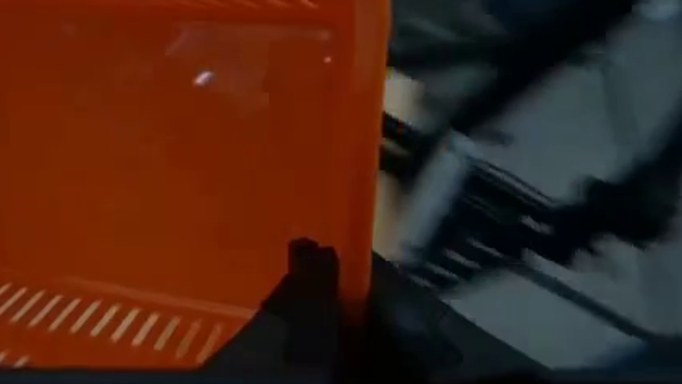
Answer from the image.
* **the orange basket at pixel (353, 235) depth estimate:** 84 millimetres
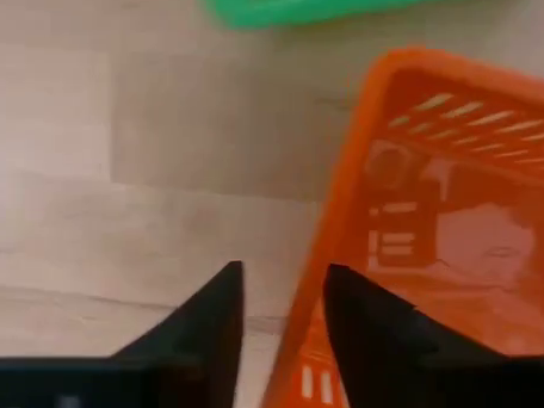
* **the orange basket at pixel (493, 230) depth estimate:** 144 millimetres
